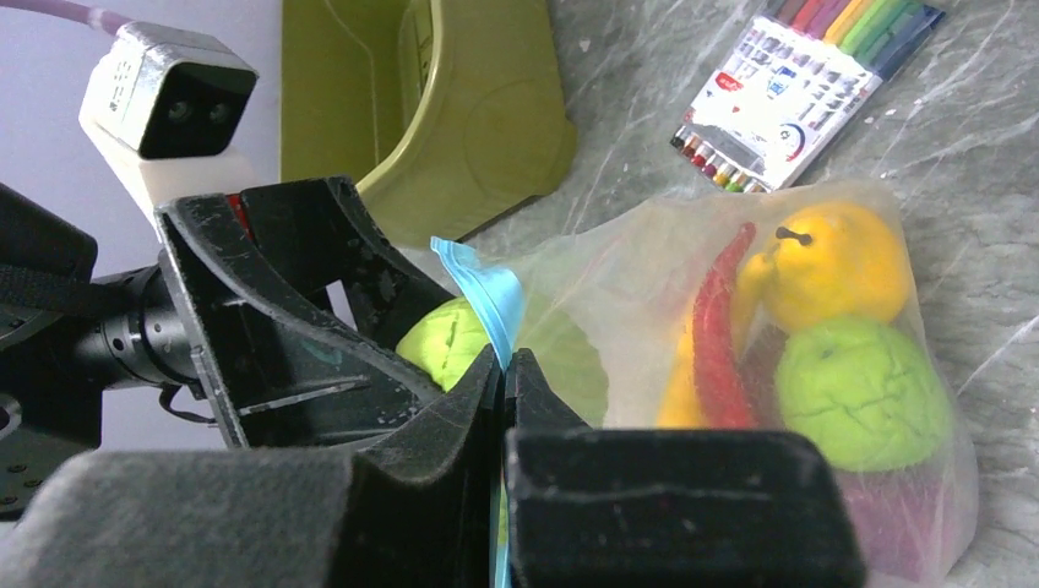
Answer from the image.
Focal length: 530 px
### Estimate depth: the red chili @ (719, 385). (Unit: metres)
0.273 m

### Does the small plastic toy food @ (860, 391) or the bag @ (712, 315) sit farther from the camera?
The bag

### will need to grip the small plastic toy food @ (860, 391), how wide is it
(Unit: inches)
2.9 in

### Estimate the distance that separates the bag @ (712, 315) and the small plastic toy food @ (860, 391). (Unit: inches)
3.1 in

